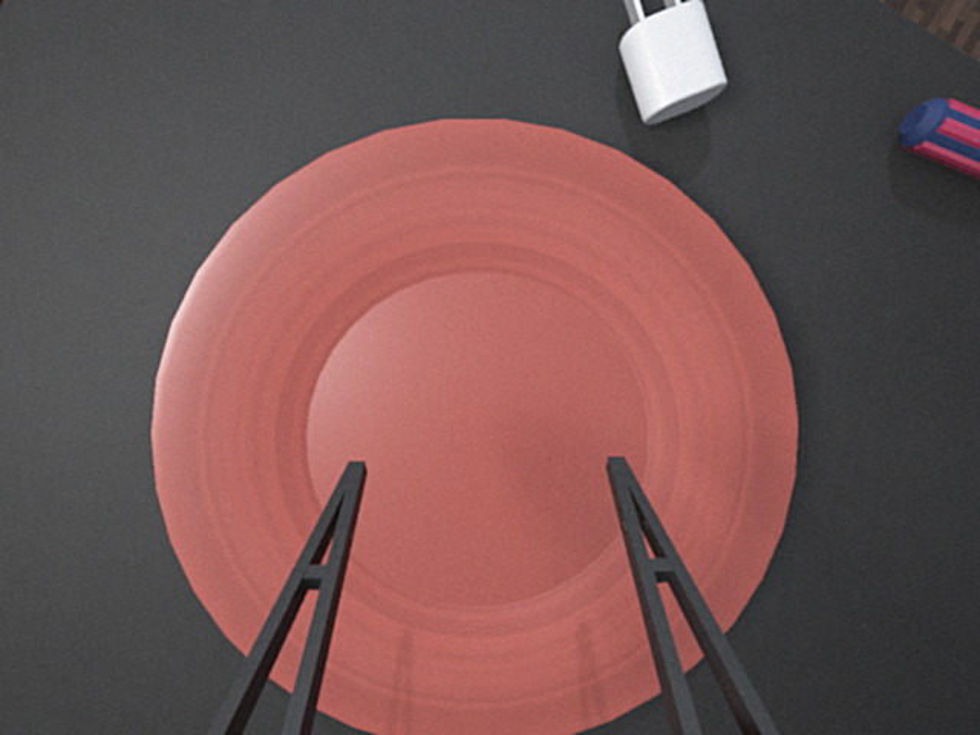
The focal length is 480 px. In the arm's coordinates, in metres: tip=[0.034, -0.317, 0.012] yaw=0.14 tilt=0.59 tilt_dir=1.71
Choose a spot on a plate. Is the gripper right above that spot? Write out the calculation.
Plate: pixel (473, 421)
Going straight down, the gripper lands at: (485, 415)
Gap right in the image ~ -0.004 m
Gap up in the image ~ -0.002 m
Image right, in the arm's axes = (cos(yaw), sin(yaw)) = (cos(0.14), sin(0.14)) = (0.990, 0.140)
Image up, in the arm's axes = (-sin(yaw), cos(yaw)) = (-0.140, 0.990)
Move = gap right * image right + gap up * image up = -0.004 * (0.990, 0.140) + (-0.002) * (-0.140, 0.990) = (-0.004, -0.003) m
Target = tip + move = (0.034, -0.317) + (-0.004, -0.003) = (0.030, -0.320) m
Length of the move = sqrt((-0.004)**2 + (-0.003)**2) = 0.005 m
Lined up (within 0.02 m)? 0.005 < 0.02, so yes
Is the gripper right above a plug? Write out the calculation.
Plug: pixel (671, 60)
Going straight down, the gripper lands at: (485, 415)
Gap right in the image ~ 0.060 m
Gap up in the image ~ 0.117 m
Image right, in the arm's axes = (cos(yaw), sin(yaw)) = (cos(0.14), sin(0.14)) = (0.990, 0.140)
Image up, in the arm's axes = (-sin(yaw), cos(yaw)) = (-0.140, 0.990)
Move = gap right * image right + gap up * image up = 0.060 * (0.990, 0.140) + 0.117 * (-0.140, 0.990) = (0.043, 0.124) m
Target = tip + move = (0.034, -0.317) + (0.043, 0.124) = (0.077, -0.193) m
Length of the move = sqrt(0.043**2 + 0.124**2) = 0.131 m
Lined up (within 0.02 m)? 0.131 >= 0.02, so no
